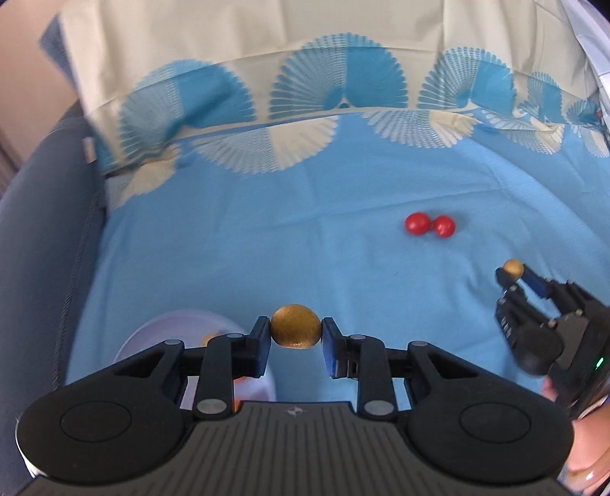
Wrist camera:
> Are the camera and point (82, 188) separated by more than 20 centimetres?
yes
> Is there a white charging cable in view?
no
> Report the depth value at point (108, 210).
44.4 centimetres
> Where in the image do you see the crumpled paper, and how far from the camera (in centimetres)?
I can't see the crumpled paper here.
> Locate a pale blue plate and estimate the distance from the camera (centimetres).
(152, 336), 28.4 centimetres
